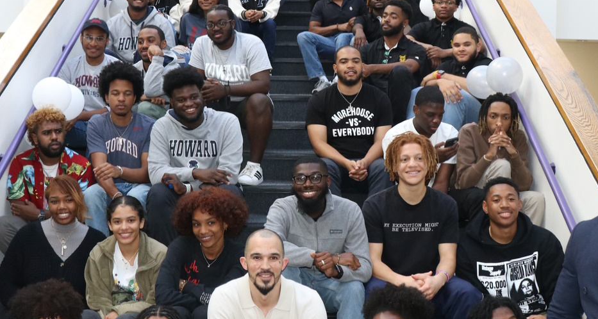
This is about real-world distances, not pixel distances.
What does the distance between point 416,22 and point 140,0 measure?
2.37 m

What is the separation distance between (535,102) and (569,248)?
7.35 feet

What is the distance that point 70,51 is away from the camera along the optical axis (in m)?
5.37

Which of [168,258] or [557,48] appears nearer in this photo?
[168,258]

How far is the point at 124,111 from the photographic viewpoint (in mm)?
4640

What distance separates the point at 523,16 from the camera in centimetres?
495

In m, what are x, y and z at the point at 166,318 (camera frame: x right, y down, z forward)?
(-0.52, 0.63, 3.17)

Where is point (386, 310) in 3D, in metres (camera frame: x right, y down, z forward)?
(0.35, 0.60, 3.21)

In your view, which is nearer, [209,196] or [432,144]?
[209,196]

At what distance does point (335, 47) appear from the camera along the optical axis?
6187mm

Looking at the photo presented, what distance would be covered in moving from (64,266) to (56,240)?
141mm

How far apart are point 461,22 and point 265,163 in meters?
1.94

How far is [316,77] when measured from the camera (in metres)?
5.88

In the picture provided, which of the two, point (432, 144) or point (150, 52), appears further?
point (150, 52)

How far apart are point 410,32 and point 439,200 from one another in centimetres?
236

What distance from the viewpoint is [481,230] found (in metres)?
3.90

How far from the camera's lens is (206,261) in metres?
3.73

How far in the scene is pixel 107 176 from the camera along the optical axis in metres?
4.29

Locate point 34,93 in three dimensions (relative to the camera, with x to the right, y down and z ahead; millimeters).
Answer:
(-1484, -369, 4507)

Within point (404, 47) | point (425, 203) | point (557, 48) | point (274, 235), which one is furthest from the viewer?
point (404, 47)

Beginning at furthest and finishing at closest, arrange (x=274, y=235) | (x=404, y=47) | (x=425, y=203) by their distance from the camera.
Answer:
1. (x=404, y=47)
2. (x=425, y=203)
3. (x=274, y=235)

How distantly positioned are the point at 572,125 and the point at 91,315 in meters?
2.47

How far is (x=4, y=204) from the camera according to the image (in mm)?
4279
